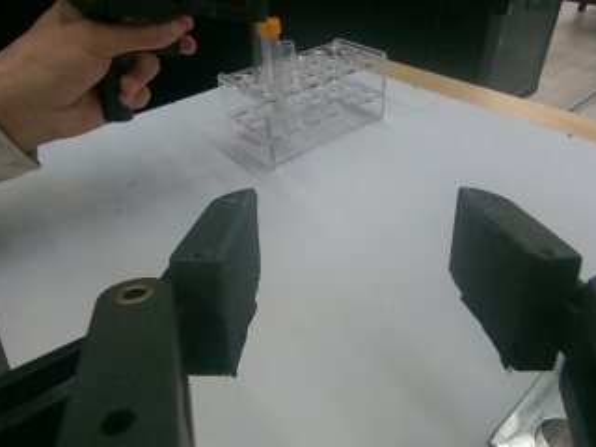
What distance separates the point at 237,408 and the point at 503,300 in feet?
0.580

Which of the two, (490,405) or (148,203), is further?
(148,203)

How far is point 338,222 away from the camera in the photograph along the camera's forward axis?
326mm

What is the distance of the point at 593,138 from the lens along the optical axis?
1.394ft

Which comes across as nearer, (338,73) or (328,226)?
(328,226)

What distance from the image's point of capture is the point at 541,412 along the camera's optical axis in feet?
0.423

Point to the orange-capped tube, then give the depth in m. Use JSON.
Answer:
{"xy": [269, 32], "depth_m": 0.354}

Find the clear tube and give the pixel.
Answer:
[287,58]

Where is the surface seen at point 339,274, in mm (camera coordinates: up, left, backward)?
(-36, -30, -283)

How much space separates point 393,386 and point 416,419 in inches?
0.81

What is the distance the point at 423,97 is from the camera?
49.4cm

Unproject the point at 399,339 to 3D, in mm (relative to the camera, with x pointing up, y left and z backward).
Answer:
(-70, -61, -238)

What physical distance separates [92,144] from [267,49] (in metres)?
0.236

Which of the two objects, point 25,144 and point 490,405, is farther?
point 25,144

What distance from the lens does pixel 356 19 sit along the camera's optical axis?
145.1cm

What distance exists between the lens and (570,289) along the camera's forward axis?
7.0 cm

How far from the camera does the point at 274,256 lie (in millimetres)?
303

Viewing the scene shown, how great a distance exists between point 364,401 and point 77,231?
0.269 metres

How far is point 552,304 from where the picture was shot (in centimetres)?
7.2

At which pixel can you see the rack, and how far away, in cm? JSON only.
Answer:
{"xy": [325, 88], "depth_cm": 38.5}
